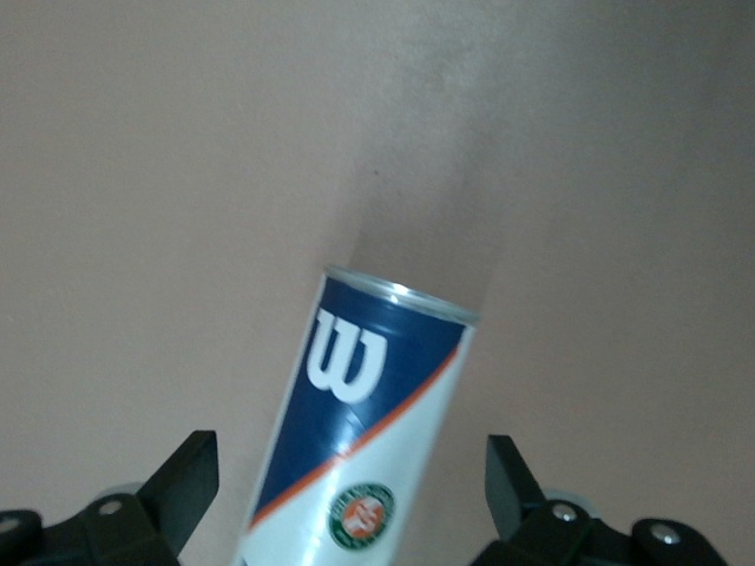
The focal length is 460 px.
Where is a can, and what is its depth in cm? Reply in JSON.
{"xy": [383, 344], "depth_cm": 18.1}
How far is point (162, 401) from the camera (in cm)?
25.8
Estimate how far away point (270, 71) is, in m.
0.250
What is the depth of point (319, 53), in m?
0.249
